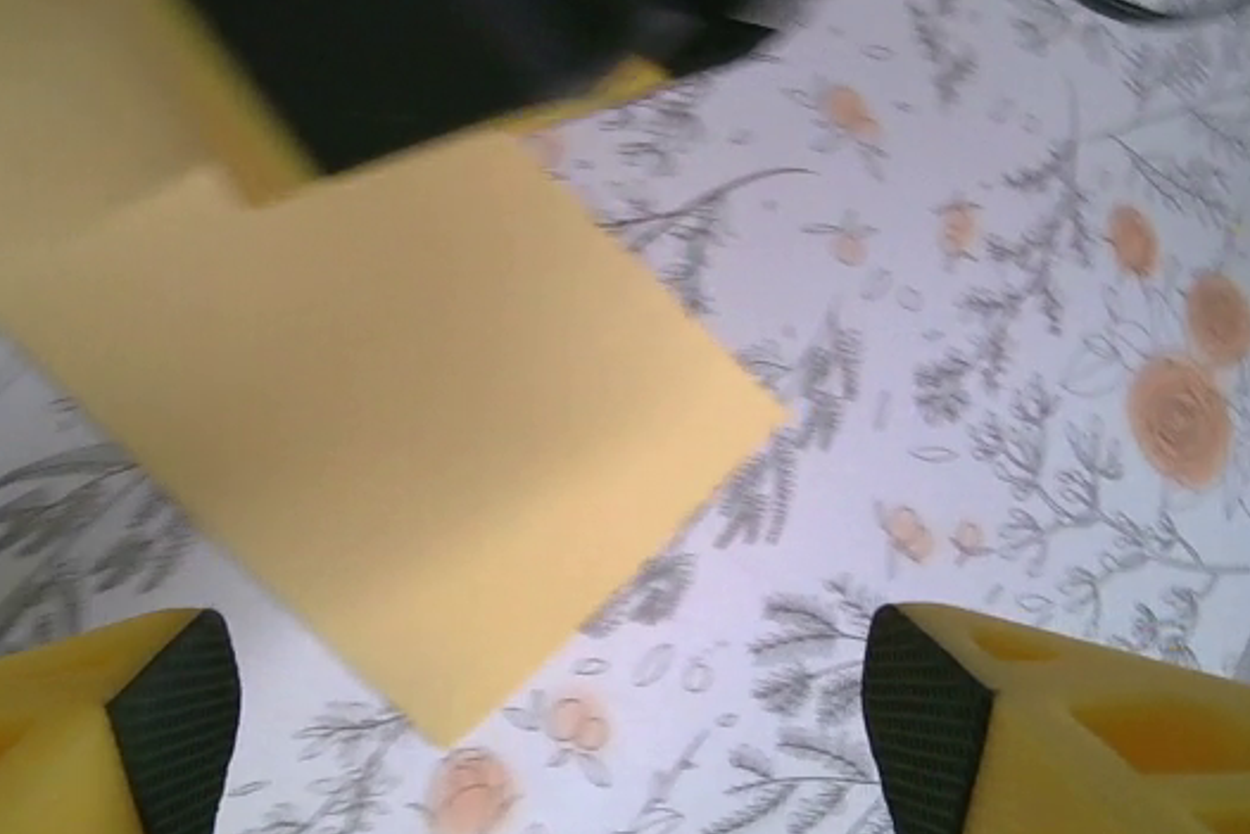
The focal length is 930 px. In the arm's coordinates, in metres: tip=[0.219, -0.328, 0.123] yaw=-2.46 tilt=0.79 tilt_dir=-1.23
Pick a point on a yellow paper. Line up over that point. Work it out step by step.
Yellow paper: pixel (405, 381)
Where the gripper would land: (383, 614)
Error right in the picture ≈ 0.002 m
Error up in the picture ≈ 0.046 m
Picture right, in the arm's axes = (cos(yaw), sin(yaw)) = (cos(-2.46), sin(-2.46)) = (-0.777, -0.630)
Picture up, in the arm's axes = (-sin(yaw), cos(yaw)) = (0.630, -0.777)
Move = error right × picture right + error up × picture up = 0.002 × (-0.777, -0.630) + 0.046 × (0.630, -0.777) = (0.027, -0.037) m
Target = tip + move = (0.219, -0.328) + (0.027, -0.037) = (0.246, -0.365) m
Distance to move = √(0.027² + (-0.037)²) = 0.046 m
Lined up already (within 0.02 m)? 0.046 ≥ 0.02, so no
